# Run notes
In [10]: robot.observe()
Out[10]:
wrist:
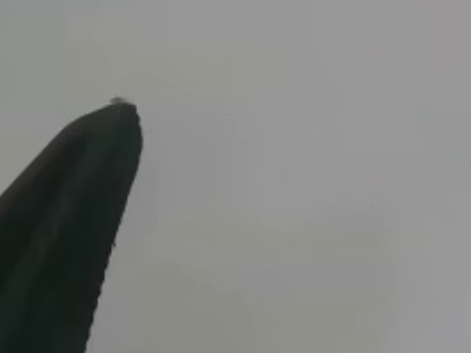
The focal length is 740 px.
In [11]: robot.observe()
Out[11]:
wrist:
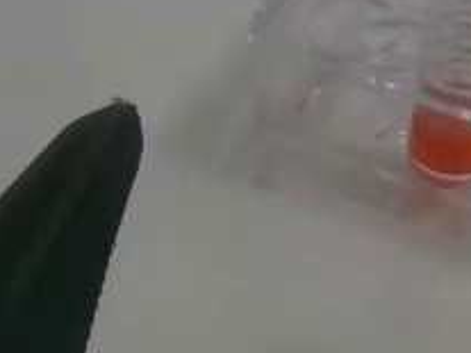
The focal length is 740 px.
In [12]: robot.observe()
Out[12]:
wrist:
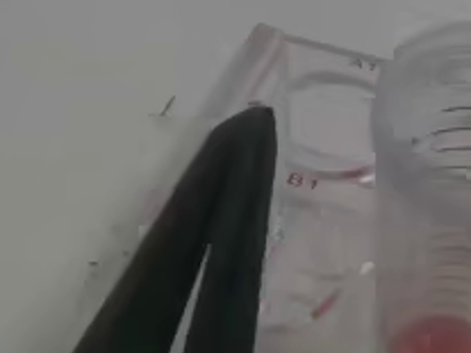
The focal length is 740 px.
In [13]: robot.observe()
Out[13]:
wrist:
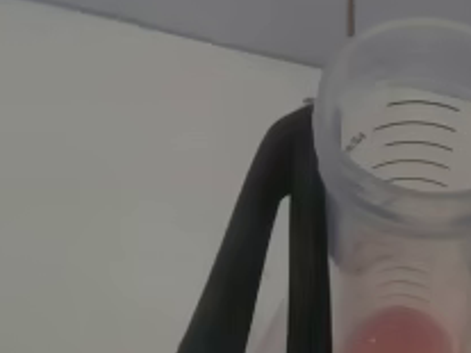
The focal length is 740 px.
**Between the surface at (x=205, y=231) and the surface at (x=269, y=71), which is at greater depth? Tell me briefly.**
I think the surface at (x=269, y=71).

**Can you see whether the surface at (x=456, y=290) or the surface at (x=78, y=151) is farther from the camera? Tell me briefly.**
The surface at (x=78, y=151) is deeper.

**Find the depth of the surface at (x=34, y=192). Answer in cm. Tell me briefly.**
I'd say 42.0 centimeters.

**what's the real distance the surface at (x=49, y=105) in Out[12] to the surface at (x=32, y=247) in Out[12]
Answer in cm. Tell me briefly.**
Roughly 6.1 centimeters in a straight line.

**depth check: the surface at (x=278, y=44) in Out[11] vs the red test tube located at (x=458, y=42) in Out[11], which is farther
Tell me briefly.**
The surface at (x=278, y=44) in Out[11] is more distant.

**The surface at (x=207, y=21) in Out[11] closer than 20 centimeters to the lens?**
No

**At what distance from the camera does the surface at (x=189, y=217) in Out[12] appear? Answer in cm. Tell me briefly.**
About 11.1 centimeters from the camera.

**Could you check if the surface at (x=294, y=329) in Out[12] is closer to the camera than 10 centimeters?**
No

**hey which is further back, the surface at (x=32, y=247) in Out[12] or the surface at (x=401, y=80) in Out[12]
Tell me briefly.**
The surface at (x=32, y=247) in Out[12] sits farther back.

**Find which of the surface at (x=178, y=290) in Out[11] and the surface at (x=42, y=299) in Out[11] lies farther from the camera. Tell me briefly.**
It would be the surface at (x=178, y=290) in Out[11].

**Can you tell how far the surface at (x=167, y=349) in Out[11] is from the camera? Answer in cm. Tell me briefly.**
24.0 centimeters or so.

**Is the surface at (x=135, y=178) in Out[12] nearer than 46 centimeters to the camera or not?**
Yes

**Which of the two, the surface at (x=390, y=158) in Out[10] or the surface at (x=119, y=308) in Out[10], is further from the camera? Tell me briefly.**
It's the surface at (x=390, y=158) in Out[10].

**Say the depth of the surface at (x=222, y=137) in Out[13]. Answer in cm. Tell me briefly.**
Roughly 43.6 centimeters.

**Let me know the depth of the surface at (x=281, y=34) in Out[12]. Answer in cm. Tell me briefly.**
About 28.8 centimeters.

